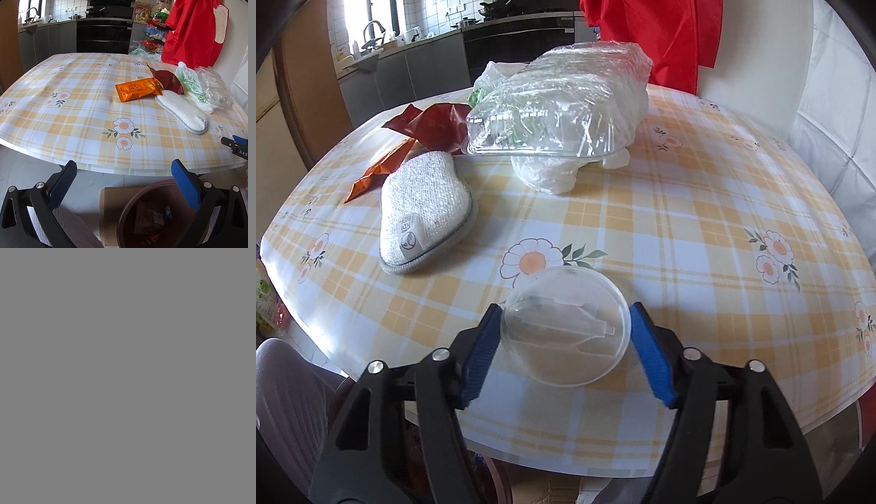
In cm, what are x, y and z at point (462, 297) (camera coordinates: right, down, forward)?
(-6.3, 2.9, 13.3)

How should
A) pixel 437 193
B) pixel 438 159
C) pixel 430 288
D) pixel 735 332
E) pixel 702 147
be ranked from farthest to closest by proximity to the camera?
pixel 702 147 > pixel 438 159 > pixel 437 193 > pixel 430 288 > pixel 735 332

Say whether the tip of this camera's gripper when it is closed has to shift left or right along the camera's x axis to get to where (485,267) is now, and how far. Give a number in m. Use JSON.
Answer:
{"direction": "left", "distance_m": 0.053}

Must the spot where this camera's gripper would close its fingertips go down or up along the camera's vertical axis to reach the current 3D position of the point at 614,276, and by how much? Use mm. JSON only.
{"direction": "up", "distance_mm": 19}

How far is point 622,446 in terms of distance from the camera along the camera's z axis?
0.082m

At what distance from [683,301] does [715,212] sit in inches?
3.87

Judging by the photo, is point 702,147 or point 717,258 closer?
point 717,258

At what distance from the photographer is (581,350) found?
0.114 m

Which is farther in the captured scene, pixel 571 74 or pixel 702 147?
pixel 702 147

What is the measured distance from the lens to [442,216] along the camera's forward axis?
0.145 meters

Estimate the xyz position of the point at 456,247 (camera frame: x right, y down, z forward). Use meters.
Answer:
(-0.077, 0.000, 0.156)

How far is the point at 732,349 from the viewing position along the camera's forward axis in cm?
10.6

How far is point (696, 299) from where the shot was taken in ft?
0.421

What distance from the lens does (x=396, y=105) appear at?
1.162 metres

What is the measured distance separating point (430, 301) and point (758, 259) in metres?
0.239

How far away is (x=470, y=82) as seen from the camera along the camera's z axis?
1.558 metres

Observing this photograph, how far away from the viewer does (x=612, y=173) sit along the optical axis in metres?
0.204

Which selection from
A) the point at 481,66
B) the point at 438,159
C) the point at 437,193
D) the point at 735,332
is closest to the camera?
the point at 735,332

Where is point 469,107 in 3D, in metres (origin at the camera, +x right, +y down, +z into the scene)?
(-0.110, -0.158, 0.218)

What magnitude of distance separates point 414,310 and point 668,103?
1.569 feet

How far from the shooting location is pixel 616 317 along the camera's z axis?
0.400 feet

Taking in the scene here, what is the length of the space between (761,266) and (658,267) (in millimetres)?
94

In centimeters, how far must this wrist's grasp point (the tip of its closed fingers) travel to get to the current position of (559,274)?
2.4

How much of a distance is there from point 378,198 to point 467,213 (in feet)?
0.496

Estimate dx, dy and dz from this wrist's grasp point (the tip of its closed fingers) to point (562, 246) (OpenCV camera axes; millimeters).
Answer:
(-4, -38, 26)
